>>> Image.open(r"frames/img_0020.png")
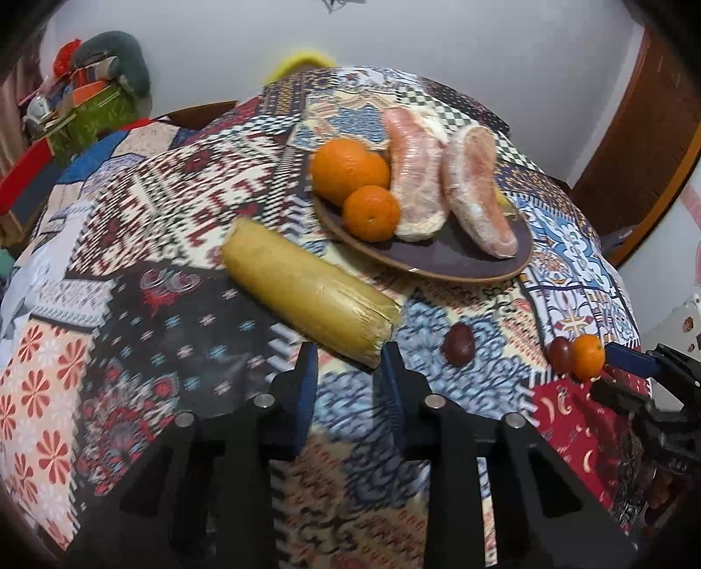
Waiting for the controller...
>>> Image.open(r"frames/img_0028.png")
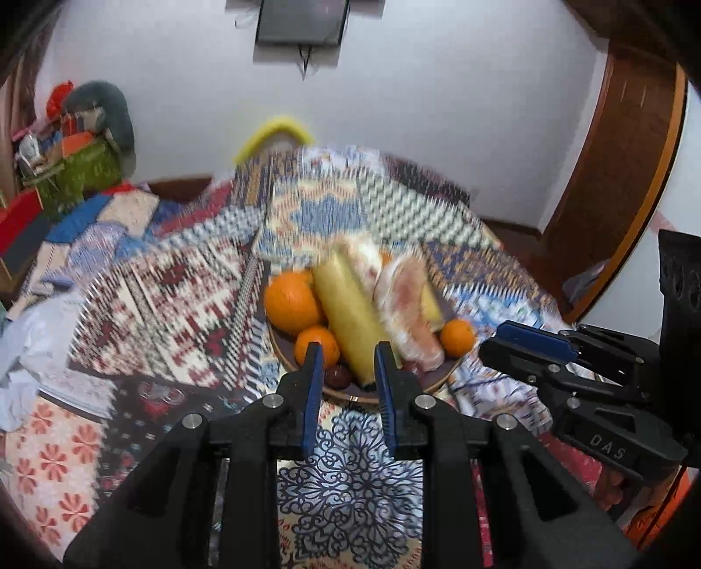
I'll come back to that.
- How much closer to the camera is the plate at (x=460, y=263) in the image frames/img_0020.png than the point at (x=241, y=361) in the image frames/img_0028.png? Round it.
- 0.03 meters
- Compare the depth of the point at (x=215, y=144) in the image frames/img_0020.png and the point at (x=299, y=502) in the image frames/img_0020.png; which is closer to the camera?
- The point at (x=299, y=502) in the image frames/img_0020.png
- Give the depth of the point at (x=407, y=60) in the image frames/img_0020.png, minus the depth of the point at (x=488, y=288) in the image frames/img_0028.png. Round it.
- 0.65 meters
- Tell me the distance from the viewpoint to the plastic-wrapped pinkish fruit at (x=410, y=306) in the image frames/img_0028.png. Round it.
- About 0.22 meters
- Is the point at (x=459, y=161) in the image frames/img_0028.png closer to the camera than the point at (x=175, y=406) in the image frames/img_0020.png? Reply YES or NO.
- NO
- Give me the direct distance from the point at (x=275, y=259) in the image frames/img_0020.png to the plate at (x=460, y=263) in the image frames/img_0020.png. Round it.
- About 0.12 meters
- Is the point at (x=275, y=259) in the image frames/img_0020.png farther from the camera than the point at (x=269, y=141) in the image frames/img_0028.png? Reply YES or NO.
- NO
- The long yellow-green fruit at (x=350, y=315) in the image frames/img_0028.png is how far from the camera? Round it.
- About 0.20 meters
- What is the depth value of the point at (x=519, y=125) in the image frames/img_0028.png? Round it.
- About 1.28 meters
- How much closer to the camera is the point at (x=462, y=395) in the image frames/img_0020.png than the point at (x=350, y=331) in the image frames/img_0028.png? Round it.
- 0.07 meters
